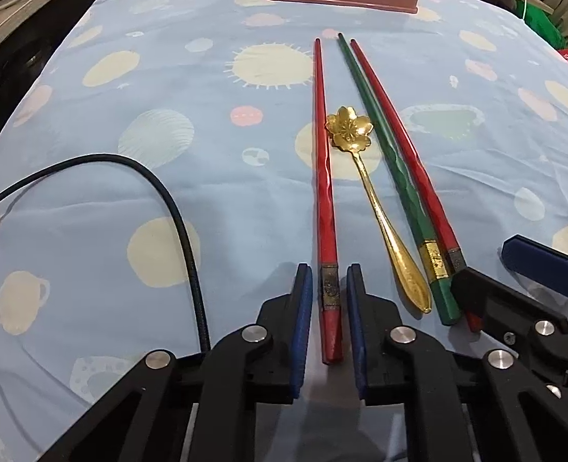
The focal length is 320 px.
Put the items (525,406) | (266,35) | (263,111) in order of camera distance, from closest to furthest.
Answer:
(525,406) → (263,111) → (266,35)

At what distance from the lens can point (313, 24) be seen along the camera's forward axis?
0.820 feet

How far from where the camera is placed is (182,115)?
17.8cm

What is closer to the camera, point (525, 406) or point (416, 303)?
point (525, 406)

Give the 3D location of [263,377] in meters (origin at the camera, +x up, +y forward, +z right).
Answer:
(-0.035, 0.071, -0.006)

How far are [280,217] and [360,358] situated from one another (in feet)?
0.265

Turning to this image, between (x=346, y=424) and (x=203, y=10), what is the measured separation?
0.358m

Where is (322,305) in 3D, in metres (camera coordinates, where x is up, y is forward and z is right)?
(-0.029, 0.122, 0.014)

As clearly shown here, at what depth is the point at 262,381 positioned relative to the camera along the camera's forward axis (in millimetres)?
70

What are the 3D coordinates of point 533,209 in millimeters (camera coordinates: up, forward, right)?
(8, 146, 146)

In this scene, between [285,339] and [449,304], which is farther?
[449,304]

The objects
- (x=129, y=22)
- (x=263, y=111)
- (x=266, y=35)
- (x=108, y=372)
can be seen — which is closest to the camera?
(x=108, y=372)

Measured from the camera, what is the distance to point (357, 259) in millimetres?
133

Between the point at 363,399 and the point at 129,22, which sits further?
the point at 129,22

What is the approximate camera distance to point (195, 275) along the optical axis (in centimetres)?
12.7

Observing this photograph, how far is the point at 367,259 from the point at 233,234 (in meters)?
0.059

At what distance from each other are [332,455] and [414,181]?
0.135 m

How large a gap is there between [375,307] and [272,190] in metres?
0.080

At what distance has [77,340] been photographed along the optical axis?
0.360 ft

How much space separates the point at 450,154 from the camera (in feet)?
0.547

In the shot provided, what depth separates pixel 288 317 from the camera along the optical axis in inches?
3.62

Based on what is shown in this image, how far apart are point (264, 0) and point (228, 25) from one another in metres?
0.079

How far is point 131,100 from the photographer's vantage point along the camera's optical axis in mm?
186
